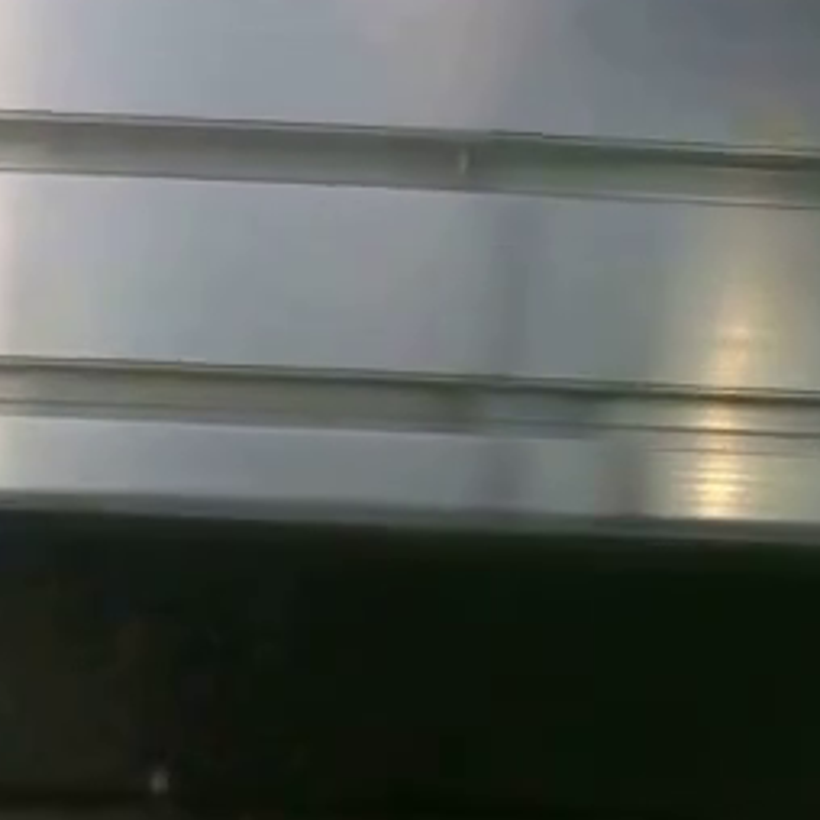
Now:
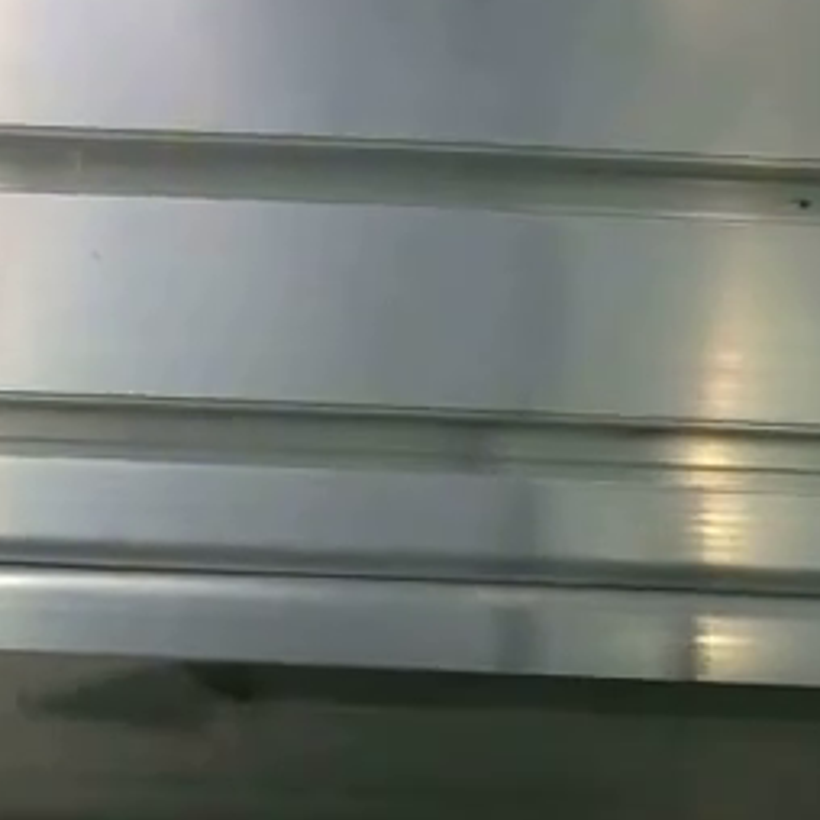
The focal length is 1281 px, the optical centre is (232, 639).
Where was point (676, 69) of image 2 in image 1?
out of view
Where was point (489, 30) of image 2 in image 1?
out of view
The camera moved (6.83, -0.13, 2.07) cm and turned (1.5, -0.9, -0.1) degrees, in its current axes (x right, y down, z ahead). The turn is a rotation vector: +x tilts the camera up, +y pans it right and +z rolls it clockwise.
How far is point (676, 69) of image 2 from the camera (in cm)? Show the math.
In image 1: out of view, so can't triangulate
Estimated depth: about 19.2 cm
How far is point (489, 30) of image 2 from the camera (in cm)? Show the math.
In image 1: out of view, so can't triangulate
Estimated depth: about 19.3 cm
